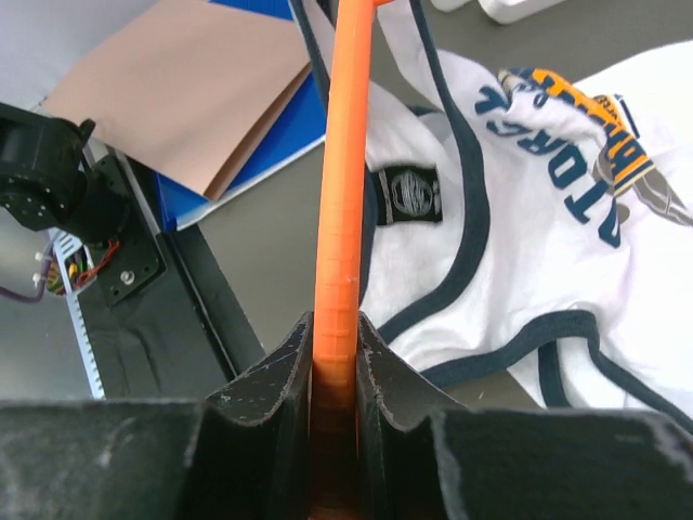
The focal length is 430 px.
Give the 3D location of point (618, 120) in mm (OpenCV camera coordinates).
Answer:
(194, -102, 299)

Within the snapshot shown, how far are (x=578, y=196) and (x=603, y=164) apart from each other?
0.079 ft

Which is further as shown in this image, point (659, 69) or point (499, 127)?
point (659, 69)

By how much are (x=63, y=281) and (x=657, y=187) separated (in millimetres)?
556

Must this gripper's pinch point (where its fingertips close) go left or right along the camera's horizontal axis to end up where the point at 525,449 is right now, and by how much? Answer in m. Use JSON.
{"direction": "right", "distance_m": 0.017}

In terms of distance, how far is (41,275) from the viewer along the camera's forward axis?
475mm

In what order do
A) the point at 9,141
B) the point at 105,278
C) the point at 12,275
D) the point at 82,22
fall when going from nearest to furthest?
the point at 9,141
the point at 105,278
the point at 12,275
the point at 82,22

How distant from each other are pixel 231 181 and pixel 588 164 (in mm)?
320

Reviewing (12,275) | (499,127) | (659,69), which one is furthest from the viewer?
(12,275)

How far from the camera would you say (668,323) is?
24.8 cm

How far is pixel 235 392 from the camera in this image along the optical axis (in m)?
0.080

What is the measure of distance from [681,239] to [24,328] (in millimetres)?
602

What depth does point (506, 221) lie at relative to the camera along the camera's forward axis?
0.908 ft

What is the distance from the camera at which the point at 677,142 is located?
0.280 m

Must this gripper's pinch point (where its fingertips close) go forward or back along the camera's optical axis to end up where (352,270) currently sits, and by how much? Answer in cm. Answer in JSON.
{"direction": "back", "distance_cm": 4.9}

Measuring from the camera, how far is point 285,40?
0.477 meters

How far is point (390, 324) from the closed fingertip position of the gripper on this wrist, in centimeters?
16.2

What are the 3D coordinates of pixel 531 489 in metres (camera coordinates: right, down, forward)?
(0.013, 0.016, 0.030)

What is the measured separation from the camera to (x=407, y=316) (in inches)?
11.88

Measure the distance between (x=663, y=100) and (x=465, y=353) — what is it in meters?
0.229

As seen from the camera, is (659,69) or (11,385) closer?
(659,69)

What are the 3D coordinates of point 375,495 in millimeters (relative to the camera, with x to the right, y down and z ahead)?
(4, 34, 62)

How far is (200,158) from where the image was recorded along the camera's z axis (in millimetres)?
428

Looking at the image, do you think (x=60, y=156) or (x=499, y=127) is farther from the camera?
(x=60, y=156)

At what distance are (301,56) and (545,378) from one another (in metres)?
0.393

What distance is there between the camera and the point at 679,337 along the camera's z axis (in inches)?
9.67

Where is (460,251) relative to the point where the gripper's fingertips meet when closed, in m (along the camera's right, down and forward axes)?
(0.078, -0.028, 0.128)
